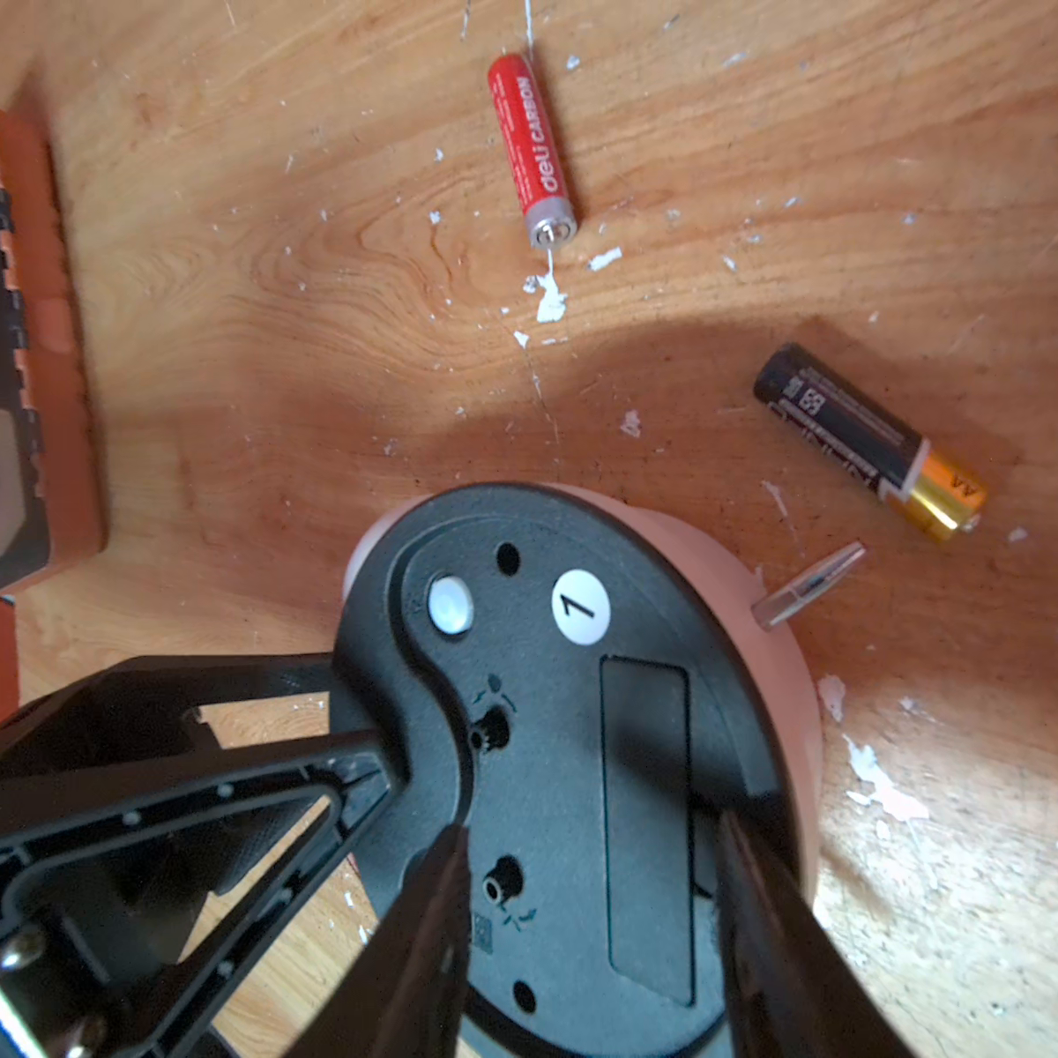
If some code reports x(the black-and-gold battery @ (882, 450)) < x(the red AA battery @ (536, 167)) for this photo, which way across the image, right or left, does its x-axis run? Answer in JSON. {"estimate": "left"}
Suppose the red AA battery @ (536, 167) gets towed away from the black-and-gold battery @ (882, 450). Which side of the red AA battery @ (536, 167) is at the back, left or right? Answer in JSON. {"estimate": "right"}
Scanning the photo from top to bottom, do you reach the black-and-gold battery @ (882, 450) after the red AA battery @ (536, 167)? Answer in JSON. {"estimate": "yes"}
